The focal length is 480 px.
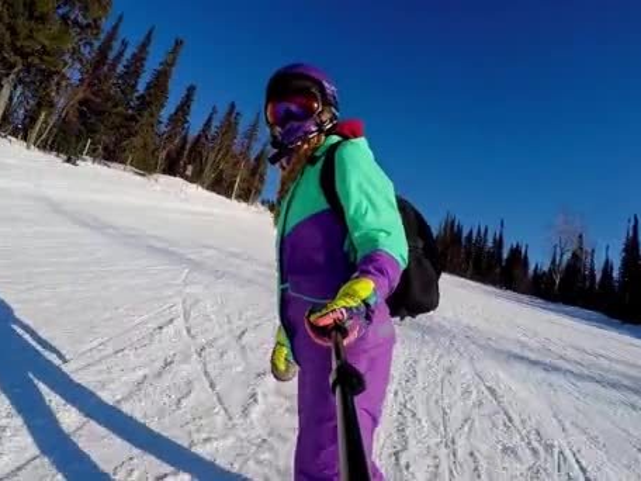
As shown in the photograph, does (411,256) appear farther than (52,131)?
No

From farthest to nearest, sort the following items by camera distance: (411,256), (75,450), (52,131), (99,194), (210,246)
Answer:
(52,131)
(99,194)
(210,246)
(75,450)
(411,256)

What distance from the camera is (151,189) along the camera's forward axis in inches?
1072

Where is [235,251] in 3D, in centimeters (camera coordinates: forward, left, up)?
(1272, 224, -28)

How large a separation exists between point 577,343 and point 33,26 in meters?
28.6

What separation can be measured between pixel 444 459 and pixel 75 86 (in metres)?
41.8

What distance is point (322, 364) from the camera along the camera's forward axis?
1794mm

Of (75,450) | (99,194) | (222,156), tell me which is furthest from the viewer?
(222,156)

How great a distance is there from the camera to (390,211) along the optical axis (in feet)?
5.60

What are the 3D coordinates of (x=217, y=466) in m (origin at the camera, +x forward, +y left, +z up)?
(2.83, 0.60, -1.32)

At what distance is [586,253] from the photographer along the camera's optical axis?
6073 centimetres

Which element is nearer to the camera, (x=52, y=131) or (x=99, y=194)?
(x=99, y=194)

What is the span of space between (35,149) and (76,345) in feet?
112

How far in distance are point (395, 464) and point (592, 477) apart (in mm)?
1599

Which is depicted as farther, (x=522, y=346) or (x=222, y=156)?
(x=222, y=156)

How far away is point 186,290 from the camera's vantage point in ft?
23.2

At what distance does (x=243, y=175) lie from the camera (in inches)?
2559

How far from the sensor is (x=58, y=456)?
258 cm

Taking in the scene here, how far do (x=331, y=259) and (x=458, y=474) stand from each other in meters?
2.31

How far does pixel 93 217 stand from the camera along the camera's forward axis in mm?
12508

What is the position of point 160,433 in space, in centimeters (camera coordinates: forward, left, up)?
(306, 101, -122)

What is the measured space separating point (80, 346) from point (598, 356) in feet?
30.4

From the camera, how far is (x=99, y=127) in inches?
1836
